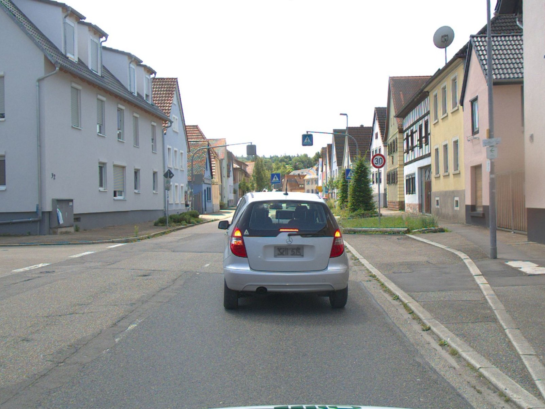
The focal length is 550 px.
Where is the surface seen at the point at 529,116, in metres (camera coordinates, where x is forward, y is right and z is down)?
(14.78, 6.99, -2.28)

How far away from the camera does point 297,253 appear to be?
24.0 ft

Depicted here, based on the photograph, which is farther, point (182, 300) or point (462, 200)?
point (462, 200)

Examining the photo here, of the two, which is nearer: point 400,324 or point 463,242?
point 400,324

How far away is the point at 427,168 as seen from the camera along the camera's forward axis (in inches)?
1331

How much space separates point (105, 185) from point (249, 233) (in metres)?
21.9

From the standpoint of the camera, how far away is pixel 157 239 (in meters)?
21.2

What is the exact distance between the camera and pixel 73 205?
2361cm

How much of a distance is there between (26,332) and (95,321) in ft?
2.53

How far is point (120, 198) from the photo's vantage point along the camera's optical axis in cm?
2932

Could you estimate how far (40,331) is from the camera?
6386 millimetres

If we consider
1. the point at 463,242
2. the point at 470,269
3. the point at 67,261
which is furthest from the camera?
the point at 463,242

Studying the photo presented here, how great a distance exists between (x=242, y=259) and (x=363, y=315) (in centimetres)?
176

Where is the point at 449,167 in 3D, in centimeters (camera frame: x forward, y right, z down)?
(2750, 894, -179)

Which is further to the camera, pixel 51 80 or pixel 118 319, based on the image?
pixel 51 80

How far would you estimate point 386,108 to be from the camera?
5104 cm

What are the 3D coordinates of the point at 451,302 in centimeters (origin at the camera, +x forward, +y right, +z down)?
(775, 254, 132)

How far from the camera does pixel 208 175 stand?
185 feet

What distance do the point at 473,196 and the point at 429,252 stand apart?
33.0ft

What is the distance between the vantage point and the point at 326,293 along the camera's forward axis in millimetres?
7710

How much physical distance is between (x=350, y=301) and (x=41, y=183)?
1750cm

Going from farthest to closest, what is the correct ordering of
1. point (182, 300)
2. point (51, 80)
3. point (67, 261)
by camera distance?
1. point (51, 80)
2. point (67, 261)
3. point (182, 300)

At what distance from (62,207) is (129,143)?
9.09 metres
